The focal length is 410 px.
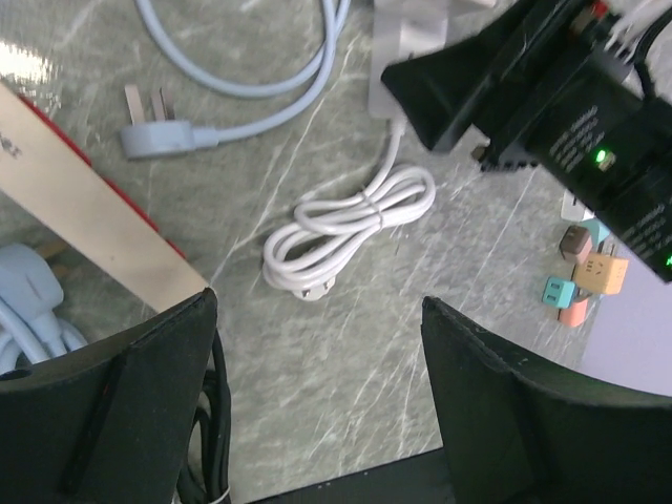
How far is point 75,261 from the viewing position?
0.744 feet

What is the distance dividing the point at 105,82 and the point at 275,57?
0.105 metres

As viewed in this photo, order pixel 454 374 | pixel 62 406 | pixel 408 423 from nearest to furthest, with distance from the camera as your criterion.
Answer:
pixel 62 406 → pixel 454 374 → pixel 408 423

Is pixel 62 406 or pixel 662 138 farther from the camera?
pixel 662 138

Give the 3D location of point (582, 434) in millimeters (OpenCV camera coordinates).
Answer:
(32, 24, 53)

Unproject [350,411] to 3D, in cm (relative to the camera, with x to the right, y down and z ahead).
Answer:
(1.5, 15.3, 40.1)

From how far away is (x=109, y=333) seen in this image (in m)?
0.247

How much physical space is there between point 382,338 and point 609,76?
0.914 feet

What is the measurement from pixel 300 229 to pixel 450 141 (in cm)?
11.9

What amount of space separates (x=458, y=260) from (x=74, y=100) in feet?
1.220

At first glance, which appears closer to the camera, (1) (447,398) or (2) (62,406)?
(2) (62,406)

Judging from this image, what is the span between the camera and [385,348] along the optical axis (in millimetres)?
411

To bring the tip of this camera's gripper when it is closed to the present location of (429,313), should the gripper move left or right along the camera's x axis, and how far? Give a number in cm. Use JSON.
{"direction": "right", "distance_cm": 3.8}

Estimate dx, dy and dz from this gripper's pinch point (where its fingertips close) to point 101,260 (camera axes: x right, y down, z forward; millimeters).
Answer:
(-99, -15, 34)

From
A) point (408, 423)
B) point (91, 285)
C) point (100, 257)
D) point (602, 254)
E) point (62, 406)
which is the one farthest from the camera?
point (602, 254)

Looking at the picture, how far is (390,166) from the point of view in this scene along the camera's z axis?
34.1cm

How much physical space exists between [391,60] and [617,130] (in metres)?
0.167

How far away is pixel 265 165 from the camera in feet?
0.928

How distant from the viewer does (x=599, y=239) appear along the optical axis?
61.8 centimetres

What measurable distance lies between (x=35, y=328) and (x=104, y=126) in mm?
110

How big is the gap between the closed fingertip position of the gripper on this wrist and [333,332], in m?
0.218

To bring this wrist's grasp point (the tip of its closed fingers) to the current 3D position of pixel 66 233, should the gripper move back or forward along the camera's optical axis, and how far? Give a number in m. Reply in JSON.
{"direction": "forward", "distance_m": 0.020}

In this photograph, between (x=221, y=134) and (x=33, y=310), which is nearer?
(x=33, y=310)

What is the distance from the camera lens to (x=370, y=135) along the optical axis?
1.091 ft

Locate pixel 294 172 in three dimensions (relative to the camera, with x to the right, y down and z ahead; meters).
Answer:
(-0.029, -0.059, 0.298)

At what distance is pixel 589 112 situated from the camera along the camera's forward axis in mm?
205

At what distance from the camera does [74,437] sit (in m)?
0.069
